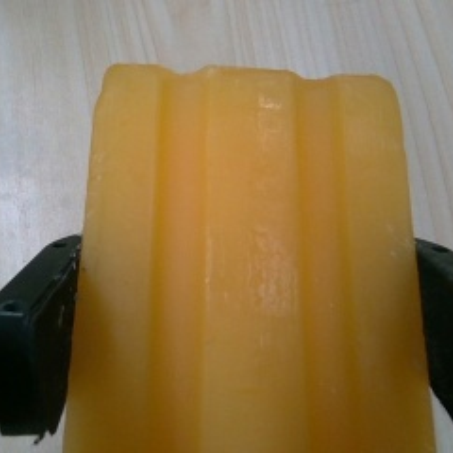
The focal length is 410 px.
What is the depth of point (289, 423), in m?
0.074
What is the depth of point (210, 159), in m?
0.083
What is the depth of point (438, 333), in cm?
7.7
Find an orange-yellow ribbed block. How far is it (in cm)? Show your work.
Location: (250, 340)
Edge pixels: (82, 259), (414, 259)
Size in pixels = 414 - 82 = 332 px
Physical size: about 6.6 cm
Distance from the camera = focal length * physical size / size in pixels = 410 * 6.6 / 332 = 8.2 cm
